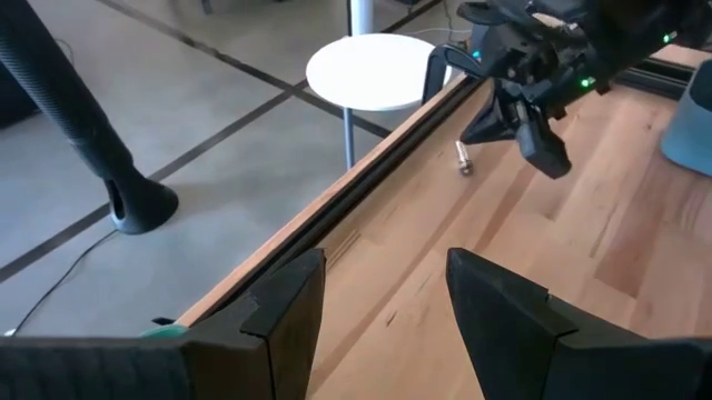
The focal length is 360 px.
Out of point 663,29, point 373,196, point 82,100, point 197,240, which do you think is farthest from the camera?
point 197,240

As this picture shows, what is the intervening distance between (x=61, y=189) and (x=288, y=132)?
3.662 ft

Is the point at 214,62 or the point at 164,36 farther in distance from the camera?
the point at 164,36

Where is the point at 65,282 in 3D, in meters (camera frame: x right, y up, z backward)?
(-1.131, -0.308, -1.375)

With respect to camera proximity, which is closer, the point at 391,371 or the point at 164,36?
the point at 391,371

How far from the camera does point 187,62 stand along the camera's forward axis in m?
2.48

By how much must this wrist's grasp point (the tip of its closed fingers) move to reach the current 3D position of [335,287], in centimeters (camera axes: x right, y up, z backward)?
(-3.2, -6.2, -23.7)

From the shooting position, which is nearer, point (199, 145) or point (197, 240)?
point (197, 240)

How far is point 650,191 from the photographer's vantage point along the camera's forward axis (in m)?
0.41

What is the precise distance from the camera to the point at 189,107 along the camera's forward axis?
6.971ft

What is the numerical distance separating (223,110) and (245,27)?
113.6 cm

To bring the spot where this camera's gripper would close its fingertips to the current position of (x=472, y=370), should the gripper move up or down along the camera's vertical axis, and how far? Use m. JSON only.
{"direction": "down", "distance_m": 0.118}

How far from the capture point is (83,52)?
2.61 m

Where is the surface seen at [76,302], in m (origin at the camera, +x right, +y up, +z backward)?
(-1.045, -0.369, -1.320)

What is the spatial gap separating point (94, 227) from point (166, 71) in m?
1.32

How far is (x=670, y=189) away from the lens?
41.2 cm

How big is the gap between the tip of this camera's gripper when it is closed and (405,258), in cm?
26.1

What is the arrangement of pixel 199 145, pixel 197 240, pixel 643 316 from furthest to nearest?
pixel 199 145, pixel 197 240, pixel 643 316

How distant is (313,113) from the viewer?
6.678 feet

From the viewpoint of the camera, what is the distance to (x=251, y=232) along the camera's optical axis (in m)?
1.50

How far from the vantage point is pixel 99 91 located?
2.27m

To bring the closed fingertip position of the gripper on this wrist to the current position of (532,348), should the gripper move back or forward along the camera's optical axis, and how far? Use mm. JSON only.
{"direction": "back", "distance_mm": 44}

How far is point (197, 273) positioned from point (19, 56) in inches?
33.11

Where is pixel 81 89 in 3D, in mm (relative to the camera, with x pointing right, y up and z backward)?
(-875, 360, -1127)

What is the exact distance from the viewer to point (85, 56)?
258.0cm

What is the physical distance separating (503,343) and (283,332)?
46 millimetres
